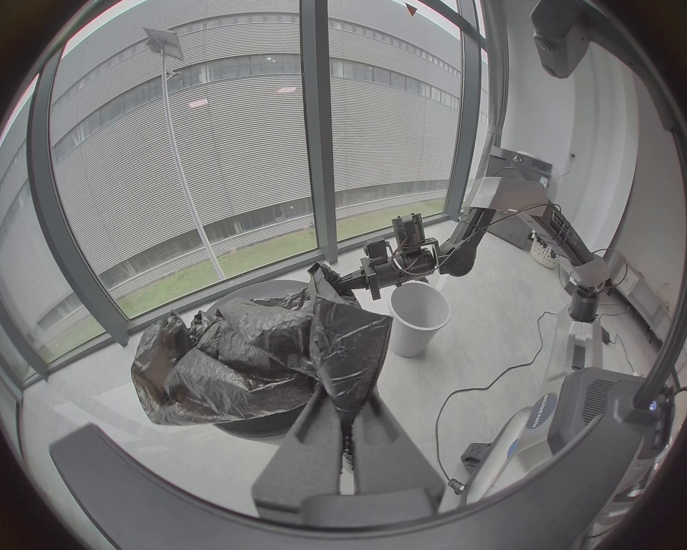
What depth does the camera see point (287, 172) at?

86.0 cm.

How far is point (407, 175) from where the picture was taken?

125.7 cm.

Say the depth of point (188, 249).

77.6 cm.

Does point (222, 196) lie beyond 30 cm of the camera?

Yes.

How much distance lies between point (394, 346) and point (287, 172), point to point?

96.2 cm.

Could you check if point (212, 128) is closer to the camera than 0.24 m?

No.

